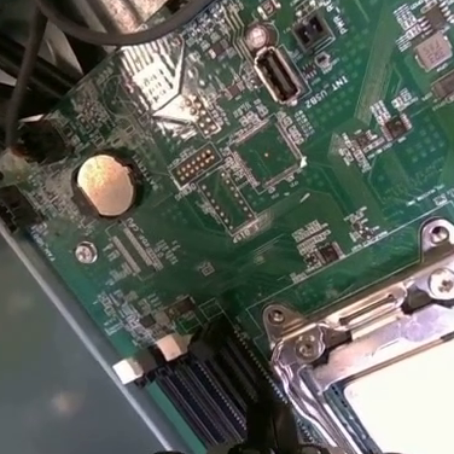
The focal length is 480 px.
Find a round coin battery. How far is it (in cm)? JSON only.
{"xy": [106, 184], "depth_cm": 15.1}
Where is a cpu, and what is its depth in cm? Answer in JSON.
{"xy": [435, 400], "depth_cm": 14.7}
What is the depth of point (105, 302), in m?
0.174
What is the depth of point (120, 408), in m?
0.173
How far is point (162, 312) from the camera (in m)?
0.167
